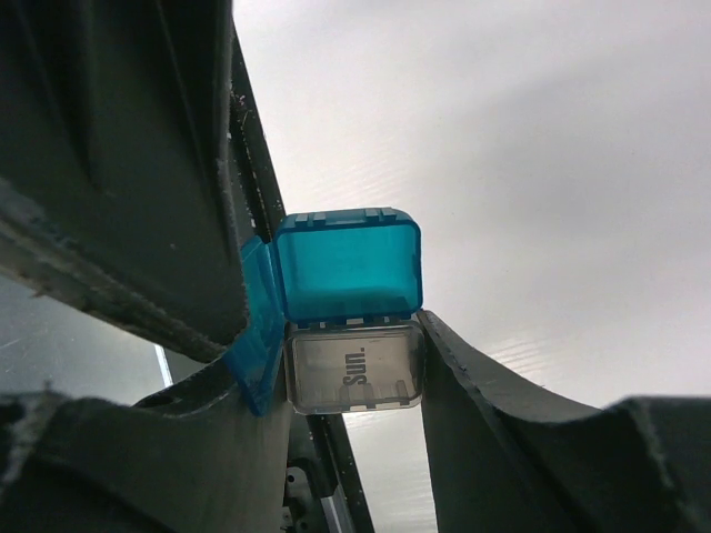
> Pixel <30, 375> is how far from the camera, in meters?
roughly 0.436 meters
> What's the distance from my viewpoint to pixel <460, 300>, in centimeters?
roughly 32.1 centimeters
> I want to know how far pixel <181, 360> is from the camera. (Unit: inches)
roughly 15.2 inches
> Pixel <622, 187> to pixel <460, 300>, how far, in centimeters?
roughly 13.2 centimeters
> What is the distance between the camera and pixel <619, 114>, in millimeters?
roughly 286 millimeters
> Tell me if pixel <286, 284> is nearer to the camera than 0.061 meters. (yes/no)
no
